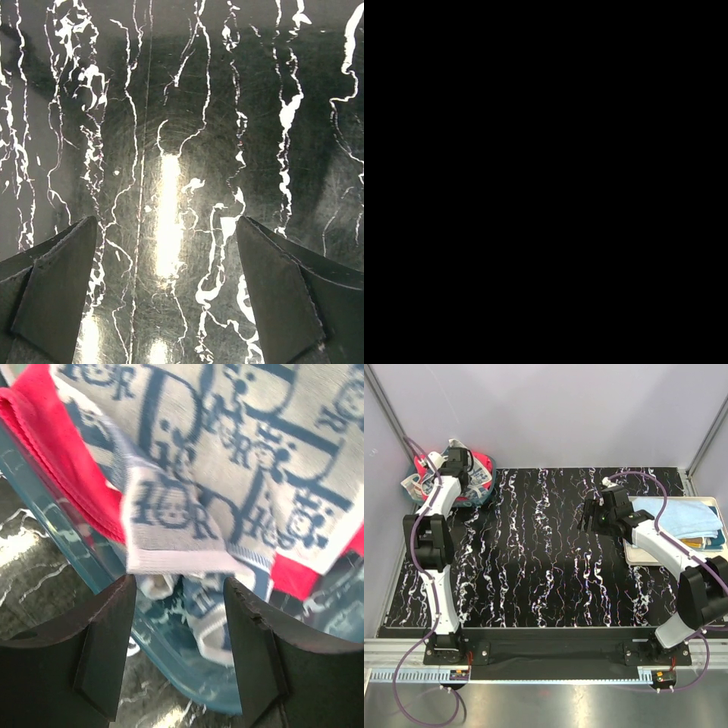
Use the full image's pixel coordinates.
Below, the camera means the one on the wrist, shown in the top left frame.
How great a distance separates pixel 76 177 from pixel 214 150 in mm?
154

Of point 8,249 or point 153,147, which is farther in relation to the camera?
point 8,249

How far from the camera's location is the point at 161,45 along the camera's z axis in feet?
0.878

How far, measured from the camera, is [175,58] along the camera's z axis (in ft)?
0.870

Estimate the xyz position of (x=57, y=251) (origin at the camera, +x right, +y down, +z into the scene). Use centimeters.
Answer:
(-4.2, 2.3, 9.7)

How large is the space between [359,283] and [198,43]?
0.779 ft

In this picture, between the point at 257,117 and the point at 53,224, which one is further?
the point at 53,224

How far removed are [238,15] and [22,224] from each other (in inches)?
12.76

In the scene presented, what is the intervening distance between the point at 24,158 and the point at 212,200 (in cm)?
22.4

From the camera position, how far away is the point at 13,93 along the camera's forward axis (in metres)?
0.329

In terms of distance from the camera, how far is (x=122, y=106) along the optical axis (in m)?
0.288

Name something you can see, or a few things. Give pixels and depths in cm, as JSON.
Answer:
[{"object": "bare marbled table", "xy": [167, 114], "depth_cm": 27.5}]

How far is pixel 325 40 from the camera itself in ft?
0.746

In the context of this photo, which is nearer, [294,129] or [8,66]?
[294,129]

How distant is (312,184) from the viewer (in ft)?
0.802

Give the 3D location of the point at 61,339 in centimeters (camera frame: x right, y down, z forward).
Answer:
(-4.1, 5.4, 9.9)

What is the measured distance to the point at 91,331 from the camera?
0.341 m

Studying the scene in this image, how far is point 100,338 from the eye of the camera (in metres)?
0.338
